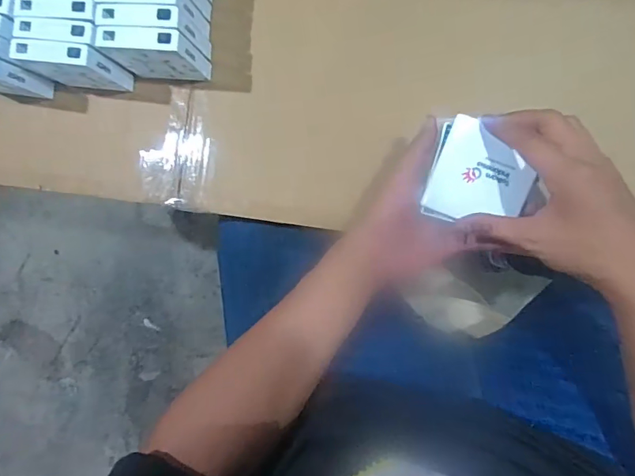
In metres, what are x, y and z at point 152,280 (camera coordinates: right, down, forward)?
(-0.502, 0.131, 1.344)

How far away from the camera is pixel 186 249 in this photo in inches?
52.11

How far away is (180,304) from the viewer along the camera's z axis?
1.332 m

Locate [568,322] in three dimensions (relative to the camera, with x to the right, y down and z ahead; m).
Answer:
(0.273, 0.092, 0.485)

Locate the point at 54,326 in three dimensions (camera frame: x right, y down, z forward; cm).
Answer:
(-82.5, 27.8, 138.1)

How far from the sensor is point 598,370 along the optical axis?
42.3cm

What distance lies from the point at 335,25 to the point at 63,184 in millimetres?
374

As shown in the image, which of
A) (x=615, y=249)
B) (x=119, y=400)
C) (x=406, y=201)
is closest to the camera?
(x=615, y=249)

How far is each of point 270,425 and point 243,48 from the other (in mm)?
394

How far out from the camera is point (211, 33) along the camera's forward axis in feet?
1.639

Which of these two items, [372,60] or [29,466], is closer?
[372,60]

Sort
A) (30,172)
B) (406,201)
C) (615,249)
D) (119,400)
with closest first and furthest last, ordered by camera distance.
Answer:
(615,249) → (406,201) → (30,172) → (119,400)

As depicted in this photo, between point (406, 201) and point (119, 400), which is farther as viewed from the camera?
point (119, 400)

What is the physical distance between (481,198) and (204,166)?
308 millimetres

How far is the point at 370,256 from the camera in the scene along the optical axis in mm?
418

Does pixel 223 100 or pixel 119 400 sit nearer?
pixel 223 100

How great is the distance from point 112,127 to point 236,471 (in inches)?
15.88

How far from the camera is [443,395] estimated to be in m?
0.406

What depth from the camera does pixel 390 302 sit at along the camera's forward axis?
0.499 m

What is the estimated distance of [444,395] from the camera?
0.406 meters

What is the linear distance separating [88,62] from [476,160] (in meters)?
0.387

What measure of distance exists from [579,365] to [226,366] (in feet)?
1.095

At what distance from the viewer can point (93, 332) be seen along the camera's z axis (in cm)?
137.5
